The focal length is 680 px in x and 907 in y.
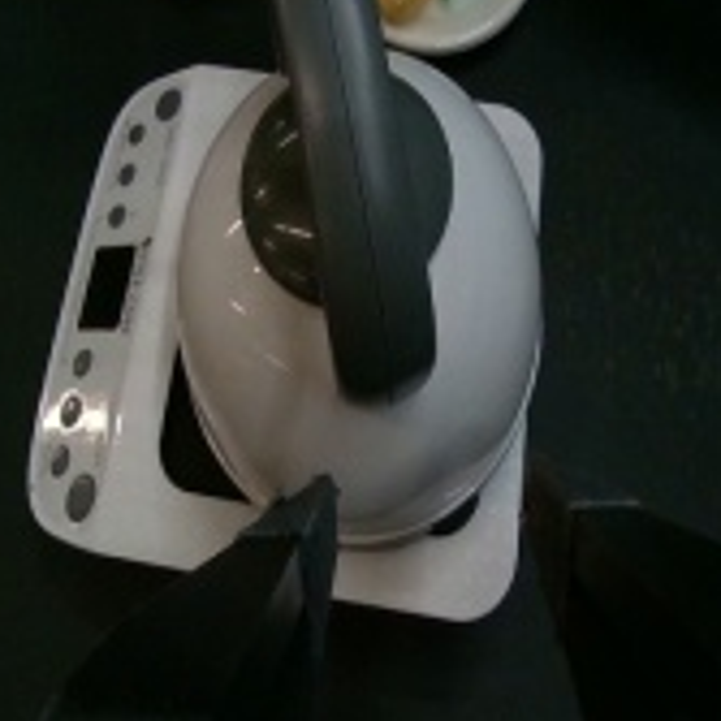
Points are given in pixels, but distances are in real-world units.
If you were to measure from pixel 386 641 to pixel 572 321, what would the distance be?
125mm

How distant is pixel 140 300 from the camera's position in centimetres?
26.6

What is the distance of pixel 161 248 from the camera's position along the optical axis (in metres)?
0.271

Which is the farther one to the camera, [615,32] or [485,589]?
[615,32]

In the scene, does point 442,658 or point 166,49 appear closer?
point 442,658

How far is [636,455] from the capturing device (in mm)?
258

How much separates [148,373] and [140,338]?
0.038 feet

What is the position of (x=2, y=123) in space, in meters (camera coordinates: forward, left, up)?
(0.334, 0.170, 0.084)

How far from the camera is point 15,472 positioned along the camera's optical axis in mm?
271

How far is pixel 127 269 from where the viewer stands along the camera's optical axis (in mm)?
274

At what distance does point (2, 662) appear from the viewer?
24.6 centimetres

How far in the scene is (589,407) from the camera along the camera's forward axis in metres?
0.266

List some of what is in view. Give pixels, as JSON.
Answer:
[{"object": "white kettle", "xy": [364, 321]}, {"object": "grey arched handle", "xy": [347, 88]}]

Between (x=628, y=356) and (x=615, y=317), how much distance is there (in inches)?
0.56

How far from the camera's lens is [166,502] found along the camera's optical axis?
238 mm

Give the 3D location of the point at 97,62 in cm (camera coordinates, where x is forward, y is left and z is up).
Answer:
(34.4, 12.8, 10.9)

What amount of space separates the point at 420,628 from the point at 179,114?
18.4 centimetres

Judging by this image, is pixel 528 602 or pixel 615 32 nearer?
pixel 528 602
